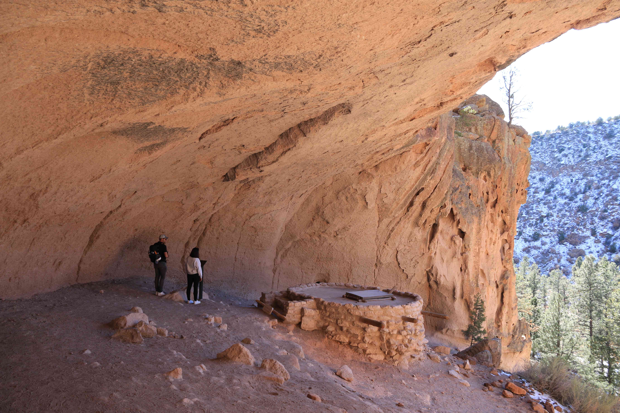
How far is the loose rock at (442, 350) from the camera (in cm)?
779.7
